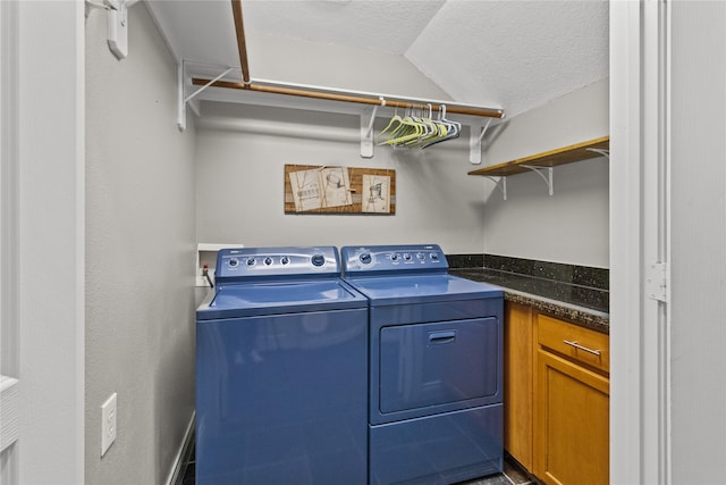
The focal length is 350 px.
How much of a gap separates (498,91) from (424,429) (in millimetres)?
2046

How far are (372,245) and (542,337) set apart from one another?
3.60ft

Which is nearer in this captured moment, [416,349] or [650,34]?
[650,34]

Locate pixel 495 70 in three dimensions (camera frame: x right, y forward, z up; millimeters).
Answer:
(800, 2113, 1037)

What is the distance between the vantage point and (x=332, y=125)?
7.70 ft

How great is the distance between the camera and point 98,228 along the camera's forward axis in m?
0.85

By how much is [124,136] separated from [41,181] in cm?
47

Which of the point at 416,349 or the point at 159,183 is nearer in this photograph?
the point at 159,183

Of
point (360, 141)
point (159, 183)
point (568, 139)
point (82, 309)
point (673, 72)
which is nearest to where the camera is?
point (82, 309)

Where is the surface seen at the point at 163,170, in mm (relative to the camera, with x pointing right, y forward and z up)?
(-801, 1405, 288)

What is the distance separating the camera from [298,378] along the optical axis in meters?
1.48

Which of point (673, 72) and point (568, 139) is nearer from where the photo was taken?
point (673, 72)

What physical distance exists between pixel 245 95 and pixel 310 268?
42.6 inches

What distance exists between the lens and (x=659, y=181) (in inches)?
34.7

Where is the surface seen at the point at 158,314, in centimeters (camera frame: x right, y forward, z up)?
(-81, 137, -28)

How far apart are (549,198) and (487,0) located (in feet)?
3.79

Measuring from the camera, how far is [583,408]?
1.42m

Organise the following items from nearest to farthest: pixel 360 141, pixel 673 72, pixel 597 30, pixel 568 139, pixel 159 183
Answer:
pixel 673 72 < pixel 159 183 < pixel 597 30 < pixel 568 139 < pixel 360 141

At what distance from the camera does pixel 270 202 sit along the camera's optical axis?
2248 millimetres

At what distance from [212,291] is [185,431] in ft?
2.57

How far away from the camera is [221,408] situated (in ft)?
4.58

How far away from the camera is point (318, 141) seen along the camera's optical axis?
2320mm

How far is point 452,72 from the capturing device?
7.58 feet
